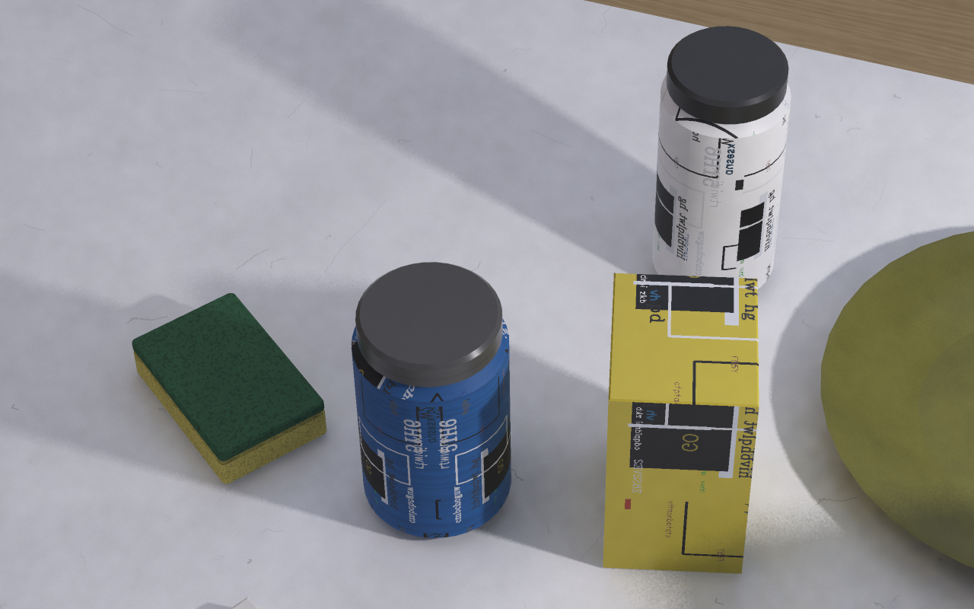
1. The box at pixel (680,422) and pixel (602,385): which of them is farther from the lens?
Pixel (602,385)
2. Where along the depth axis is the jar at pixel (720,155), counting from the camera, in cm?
115.4 cm
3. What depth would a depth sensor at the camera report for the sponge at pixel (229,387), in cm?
117.2 cm
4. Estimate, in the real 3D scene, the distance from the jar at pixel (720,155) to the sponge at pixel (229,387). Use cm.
26.6 cm
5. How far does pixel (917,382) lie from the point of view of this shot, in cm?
119.3 cm
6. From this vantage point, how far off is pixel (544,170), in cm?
130.7 cm
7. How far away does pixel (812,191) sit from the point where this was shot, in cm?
129.3 cm
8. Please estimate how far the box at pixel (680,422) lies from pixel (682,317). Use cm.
5.2 cm
